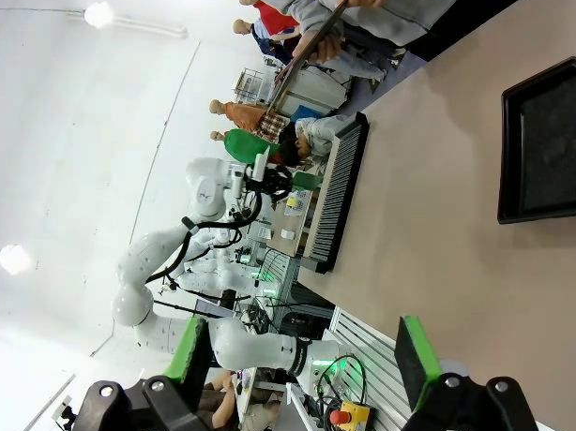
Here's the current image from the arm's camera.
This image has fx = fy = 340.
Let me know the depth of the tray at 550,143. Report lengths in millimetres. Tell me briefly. The range from the camera to the tray at 550,143 is 306 millimetres.
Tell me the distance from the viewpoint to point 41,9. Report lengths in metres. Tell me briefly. In this image, the depth of point 41,9 is roughly 4.048 metres.
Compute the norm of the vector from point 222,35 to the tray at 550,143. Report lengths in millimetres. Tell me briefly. The Euclidean distance from point 222,35 to the tray at 550,143 measures 6226 millimetres.
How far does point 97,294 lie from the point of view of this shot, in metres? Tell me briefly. Along the camera's viewing axis, point 97,294 is 4.996 metres out.
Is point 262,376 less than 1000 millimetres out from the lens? No.
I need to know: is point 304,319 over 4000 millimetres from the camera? No.
